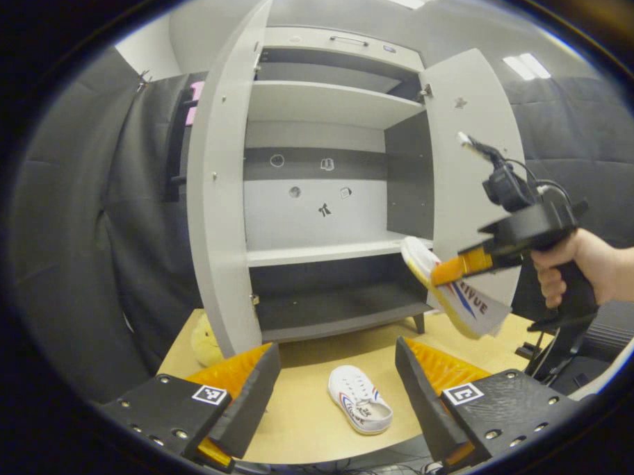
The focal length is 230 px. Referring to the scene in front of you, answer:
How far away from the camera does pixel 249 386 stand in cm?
8.8

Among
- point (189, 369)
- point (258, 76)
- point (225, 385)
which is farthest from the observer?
point (258, 76)

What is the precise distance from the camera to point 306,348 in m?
0.546

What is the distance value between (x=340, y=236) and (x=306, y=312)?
1.046 feet

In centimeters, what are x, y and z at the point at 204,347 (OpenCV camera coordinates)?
(-28.3, 30.4, 43.2)

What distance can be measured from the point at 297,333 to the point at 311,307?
0.134 meters

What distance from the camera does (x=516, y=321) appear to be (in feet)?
1.537

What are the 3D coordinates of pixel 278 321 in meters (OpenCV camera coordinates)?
(-0.098, 0.235, 0.506)

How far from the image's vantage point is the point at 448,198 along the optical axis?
490 mm

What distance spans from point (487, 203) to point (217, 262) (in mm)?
512

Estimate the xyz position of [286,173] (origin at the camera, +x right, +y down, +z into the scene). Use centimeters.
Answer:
(-9.9, -22.4, 66.2)

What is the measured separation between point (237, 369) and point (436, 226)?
587 millimetres

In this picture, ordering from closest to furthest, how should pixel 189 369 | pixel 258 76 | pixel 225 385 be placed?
pixel 225 385 → pixel 189 369 → pixel 258 76

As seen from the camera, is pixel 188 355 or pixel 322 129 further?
pixel 322 129

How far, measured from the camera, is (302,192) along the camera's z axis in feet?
2.252

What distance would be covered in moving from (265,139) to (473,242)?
66.9 centimetres

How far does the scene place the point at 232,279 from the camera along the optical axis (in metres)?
0.251

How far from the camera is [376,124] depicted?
26.75 inches

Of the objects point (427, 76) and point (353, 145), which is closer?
point (427, 76)

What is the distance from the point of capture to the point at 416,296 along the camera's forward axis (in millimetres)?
598

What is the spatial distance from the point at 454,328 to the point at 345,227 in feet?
1.760

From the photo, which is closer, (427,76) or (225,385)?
(225,385)

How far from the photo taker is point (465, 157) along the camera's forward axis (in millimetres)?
416
